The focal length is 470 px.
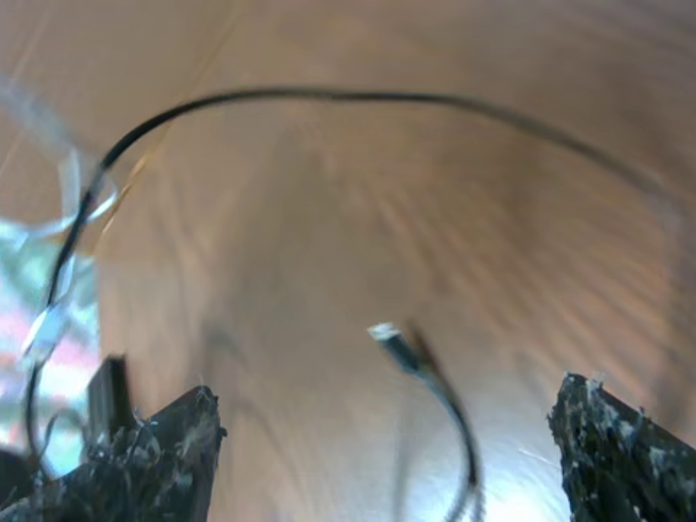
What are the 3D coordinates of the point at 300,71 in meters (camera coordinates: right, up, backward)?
(-0.056, 0.227, -0.567)

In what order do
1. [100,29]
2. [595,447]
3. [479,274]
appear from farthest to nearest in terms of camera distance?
[100,29] → [479,274] → [595,447]

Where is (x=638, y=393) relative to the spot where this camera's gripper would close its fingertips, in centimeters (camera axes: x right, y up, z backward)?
(13.4, -2.9, -12.2)

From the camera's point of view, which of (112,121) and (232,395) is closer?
(232,395)

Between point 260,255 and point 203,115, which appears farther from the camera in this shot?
point 203,115

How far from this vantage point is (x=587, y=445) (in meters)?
0.08

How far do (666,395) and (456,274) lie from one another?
0.14 m

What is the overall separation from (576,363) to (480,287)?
0.247 ft

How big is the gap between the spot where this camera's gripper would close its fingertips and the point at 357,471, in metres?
0.25

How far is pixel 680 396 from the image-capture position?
0.20m

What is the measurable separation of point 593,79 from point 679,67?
0.05 m

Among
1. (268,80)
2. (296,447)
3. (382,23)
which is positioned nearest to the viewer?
(296,447)

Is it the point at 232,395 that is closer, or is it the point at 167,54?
the point at 232,395

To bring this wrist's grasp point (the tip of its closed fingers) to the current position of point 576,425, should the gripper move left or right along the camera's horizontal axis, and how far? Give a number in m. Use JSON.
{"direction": "right", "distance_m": 0.036}

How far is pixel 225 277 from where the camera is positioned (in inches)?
20.87

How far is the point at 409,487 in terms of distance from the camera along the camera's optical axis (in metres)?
0.29

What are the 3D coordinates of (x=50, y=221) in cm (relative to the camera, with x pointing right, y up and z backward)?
(-53.9, 7.2, -87.8)

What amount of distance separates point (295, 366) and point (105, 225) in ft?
2.23

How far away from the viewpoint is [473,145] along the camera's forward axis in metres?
0.34

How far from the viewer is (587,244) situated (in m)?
0.26

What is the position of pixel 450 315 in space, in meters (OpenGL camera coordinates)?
(0.067, -0.036, -0.306)

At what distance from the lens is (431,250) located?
335 mm

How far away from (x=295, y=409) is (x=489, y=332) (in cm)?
17.8

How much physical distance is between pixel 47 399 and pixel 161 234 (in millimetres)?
672

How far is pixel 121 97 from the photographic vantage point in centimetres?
79.9

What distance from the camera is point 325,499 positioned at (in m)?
0.33

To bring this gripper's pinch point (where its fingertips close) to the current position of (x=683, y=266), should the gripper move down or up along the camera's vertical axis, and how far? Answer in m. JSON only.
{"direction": "up", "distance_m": 0.032}
